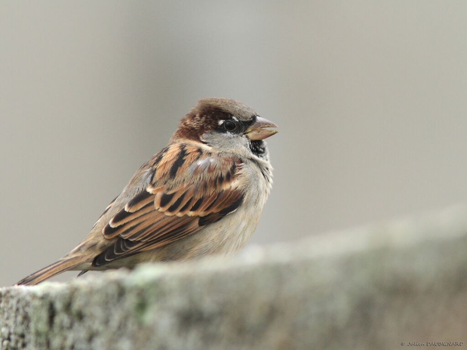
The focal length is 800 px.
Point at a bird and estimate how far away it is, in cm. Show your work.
Pixel: (185, 196)
Edge pixels: (18, 284), (276, 125)
Apparent span = √((276 − 18)² + (284 − 125)²) = 303 px
Real span ≈ 13.5 cm
Depth = focal length × real span / apparent span = 800 × 13.5 / 303 = 35.6 cm
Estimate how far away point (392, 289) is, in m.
0.190
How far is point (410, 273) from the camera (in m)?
0.188
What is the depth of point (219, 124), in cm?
38.9
